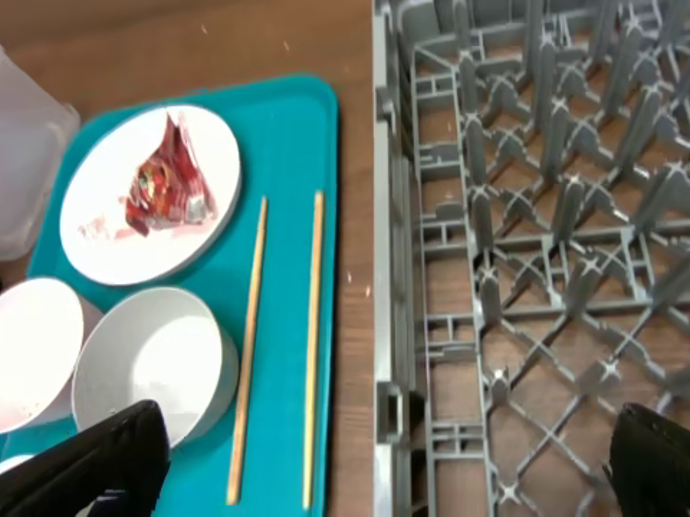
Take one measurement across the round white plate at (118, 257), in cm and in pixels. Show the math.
Actual size ~ 18.5 cm
Edges: (77, 269), (225, 122)
Size in pixels = sqrt((225 - 77)**2 + (269 - 122)**2) = 209 px
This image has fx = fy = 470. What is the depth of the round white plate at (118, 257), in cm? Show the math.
Depth = focal length * actual size / size in pixels = 470 * 18.5 / 209 = 41.6 cm
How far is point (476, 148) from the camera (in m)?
0.306
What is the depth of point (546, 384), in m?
0.300
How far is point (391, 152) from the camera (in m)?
0.295
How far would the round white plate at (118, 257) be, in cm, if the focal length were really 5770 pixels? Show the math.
Depth = focal length * actual size / size in pixels = 5770 * 18.5 / 209 = 510.7 cm
